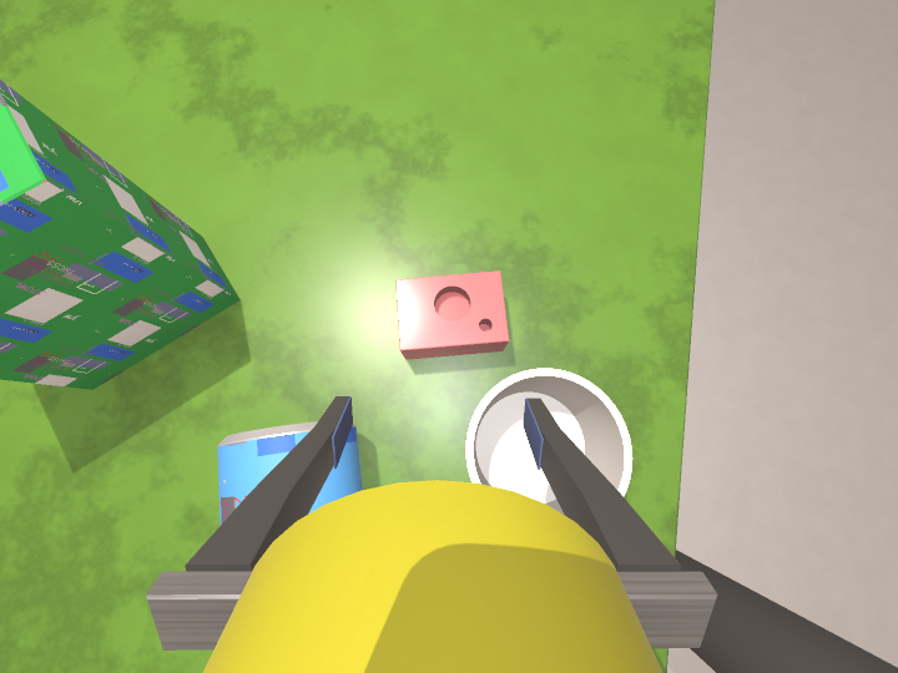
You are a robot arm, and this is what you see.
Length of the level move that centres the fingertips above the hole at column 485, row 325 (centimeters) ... 6.2 cm
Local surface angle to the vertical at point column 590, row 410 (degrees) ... 4°
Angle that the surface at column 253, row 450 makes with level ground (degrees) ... 7°
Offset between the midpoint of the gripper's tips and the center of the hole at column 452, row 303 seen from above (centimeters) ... 7.1 cm
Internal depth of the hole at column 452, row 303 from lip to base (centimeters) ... 1.2 cm
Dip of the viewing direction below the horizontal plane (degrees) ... 77°
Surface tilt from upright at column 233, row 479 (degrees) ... 62°
